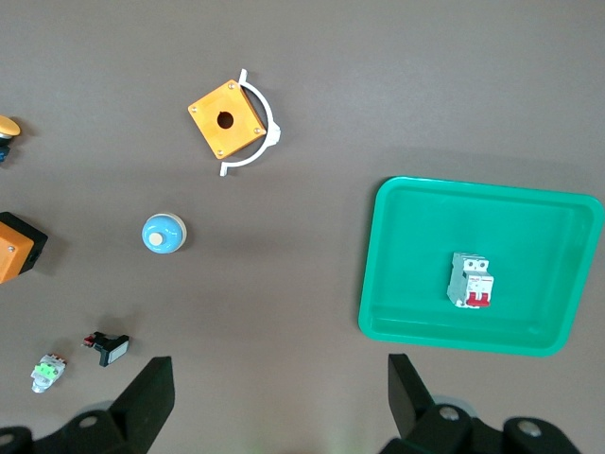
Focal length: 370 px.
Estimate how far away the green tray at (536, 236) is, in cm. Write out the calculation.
Actual span ≈ 32.7 cm
Edge pixels: (368, 255), (585, 278)
Span in pixels = √((585 − 368)² + (278 − 255)²) = 218 px
Distance = focal length × actual span / span in pixels = 370 × 32.7 / 218 = 55.5 cm
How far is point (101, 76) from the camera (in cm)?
52.7
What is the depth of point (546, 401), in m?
0.64
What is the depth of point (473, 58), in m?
0.50
